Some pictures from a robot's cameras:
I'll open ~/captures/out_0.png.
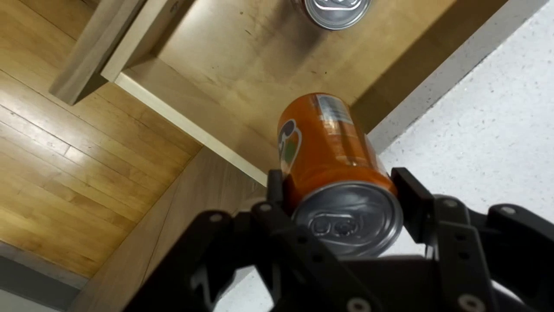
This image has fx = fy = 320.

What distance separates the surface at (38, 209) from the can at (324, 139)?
58.6 inches
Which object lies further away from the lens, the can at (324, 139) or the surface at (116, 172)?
The surface at (116, 172)
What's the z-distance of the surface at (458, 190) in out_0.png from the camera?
10.9 inches
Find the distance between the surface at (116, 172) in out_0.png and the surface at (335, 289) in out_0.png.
51.0 inches
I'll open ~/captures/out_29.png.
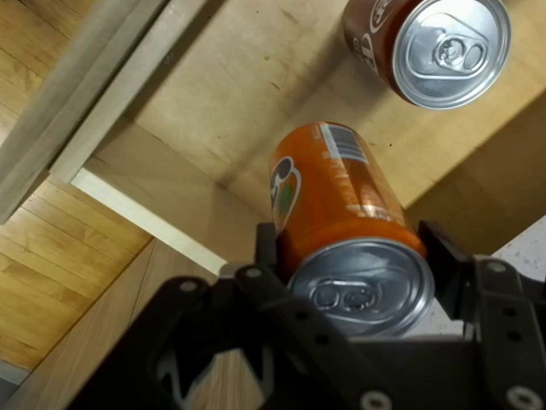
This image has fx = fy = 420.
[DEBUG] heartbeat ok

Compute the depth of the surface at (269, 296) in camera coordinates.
4.2 inches
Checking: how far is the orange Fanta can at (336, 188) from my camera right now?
6.2 inches
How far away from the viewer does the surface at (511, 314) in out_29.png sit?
3.7 inches
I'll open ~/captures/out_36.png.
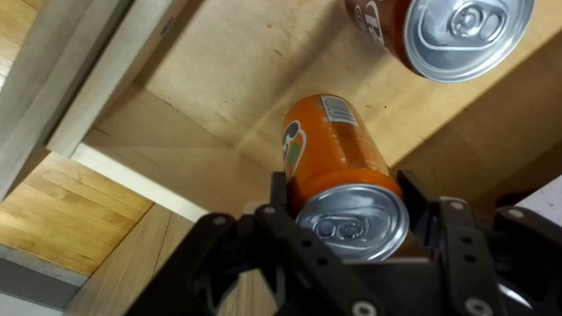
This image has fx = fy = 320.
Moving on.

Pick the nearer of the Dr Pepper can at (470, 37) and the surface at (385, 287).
The surface at (385, 287)
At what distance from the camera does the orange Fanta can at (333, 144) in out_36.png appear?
6.3 inches
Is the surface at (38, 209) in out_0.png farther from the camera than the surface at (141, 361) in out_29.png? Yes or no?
Yes
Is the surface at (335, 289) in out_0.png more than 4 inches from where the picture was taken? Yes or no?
No
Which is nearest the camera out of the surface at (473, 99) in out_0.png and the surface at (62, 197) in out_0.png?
The surface at (473, 99) in out_0.png
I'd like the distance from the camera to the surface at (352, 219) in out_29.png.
5.6 inches
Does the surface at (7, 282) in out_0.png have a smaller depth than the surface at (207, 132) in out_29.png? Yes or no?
No
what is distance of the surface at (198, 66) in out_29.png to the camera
11.2 inches
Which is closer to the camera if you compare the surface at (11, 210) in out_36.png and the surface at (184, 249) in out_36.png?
The surface at (184, 249) in out_36.png
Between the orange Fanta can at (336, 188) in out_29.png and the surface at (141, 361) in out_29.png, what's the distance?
3.8 inches
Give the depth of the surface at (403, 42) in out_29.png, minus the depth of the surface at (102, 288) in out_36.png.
-33.0 inches
